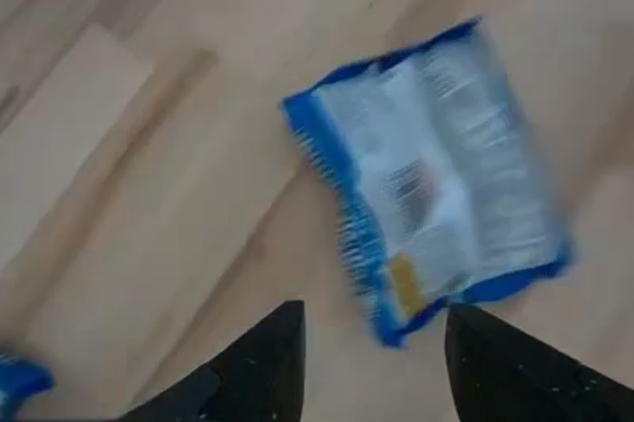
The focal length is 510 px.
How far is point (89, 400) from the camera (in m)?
0.262
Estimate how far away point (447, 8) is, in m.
0.286
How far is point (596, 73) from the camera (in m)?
0.291
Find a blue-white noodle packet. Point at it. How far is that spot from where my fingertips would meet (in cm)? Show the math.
Where the fingertips would meet: at (381, 326), depth ≈ 11.0 cm
Blue-white noodle packet: at (409, 126), depth ≈ 24.2 cm
Ahead = object depth − fingertip depth = 24.2 − 11.0 = 13.2 cm
Right of the fingertips ≈ 2.6 cm
Down from the fingertips ≈ -7.1 cm
Total distance = √(ahead² + right² + down²) = √(13.2² + 2.6² + (-7.1)²) = 15.2 cm
